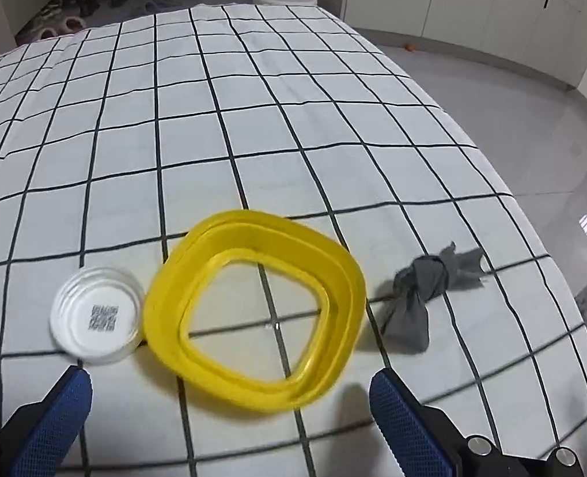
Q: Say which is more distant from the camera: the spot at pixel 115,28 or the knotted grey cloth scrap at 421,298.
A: spot at pixel 115,28
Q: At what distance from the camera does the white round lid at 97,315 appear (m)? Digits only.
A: 0.120
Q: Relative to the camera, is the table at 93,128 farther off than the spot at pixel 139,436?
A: yep
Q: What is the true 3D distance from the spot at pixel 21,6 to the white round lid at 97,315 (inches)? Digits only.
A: 83.3
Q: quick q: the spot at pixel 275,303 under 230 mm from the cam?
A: yep
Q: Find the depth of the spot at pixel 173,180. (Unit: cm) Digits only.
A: 16.7
